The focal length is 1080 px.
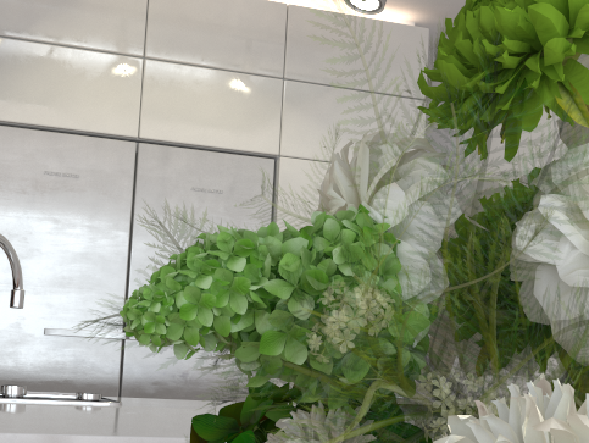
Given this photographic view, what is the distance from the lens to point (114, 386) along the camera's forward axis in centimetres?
393

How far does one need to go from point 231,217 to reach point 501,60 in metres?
3.88

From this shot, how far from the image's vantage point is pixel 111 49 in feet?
13.3

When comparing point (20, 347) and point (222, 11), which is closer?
point (20, 347)

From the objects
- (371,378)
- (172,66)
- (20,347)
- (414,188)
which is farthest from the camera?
(172,66)

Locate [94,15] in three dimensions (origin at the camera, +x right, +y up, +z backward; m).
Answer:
(-0.75, 0.77, -4.04)

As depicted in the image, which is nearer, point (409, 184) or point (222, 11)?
point (409, 184)

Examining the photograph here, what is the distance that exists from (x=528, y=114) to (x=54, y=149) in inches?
149

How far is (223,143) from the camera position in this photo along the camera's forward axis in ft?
13.7

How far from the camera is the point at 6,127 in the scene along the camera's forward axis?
389 cm

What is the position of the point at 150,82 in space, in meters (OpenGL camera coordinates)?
(-0.54, 0.53, -4.09)

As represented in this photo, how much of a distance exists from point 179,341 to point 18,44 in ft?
12.5

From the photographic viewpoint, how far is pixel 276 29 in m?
4.30

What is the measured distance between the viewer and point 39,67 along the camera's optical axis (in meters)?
3.95

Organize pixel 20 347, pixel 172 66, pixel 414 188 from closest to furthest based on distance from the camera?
pixel 414 188
pixel 20 347
pixel 172 66

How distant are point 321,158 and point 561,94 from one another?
402 cm

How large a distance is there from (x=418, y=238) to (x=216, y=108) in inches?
154

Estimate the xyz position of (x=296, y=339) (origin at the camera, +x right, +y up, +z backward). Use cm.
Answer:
(0, -3, -31)

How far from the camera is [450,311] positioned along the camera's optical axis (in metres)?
0.29

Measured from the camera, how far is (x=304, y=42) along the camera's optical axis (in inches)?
171

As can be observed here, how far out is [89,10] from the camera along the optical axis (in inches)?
159

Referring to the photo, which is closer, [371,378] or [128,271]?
[371,378]

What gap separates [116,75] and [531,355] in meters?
3.88
